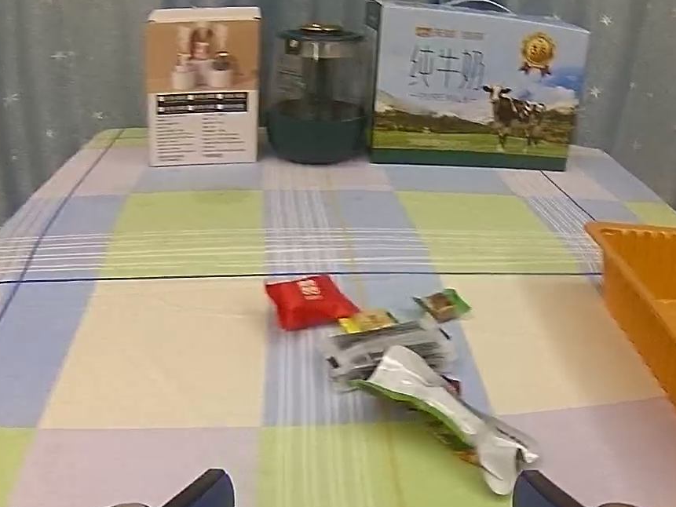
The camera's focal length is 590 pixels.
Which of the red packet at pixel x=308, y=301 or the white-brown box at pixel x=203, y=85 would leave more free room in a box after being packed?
The red packet

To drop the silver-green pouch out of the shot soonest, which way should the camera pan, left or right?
Left

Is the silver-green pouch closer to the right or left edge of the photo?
Right

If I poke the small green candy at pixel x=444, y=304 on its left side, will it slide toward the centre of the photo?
No

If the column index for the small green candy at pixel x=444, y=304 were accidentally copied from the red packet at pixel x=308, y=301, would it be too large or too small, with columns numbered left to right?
Too small

